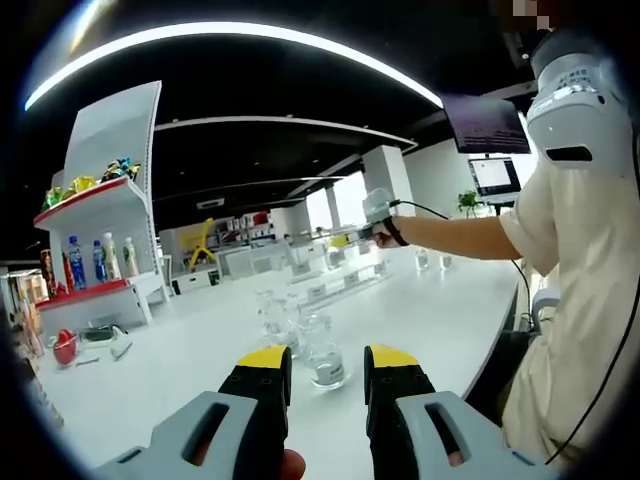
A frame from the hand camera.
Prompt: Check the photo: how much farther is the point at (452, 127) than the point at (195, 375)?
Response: Something like 55 centimeters.

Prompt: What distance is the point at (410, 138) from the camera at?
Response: The camera is 443 centimeters from the point at (410, 138).

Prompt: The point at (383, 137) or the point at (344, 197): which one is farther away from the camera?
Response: Probably the point at (344, 197).

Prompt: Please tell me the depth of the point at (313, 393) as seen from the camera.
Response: Looks like 21 centimeters.

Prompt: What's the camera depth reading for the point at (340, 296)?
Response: About 54 centimeters from the camera.

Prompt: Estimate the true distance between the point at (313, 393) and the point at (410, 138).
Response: About 545 centimeters apart.

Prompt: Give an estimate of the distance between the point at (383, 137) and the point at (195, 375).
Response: I'd say 510 centimeters.

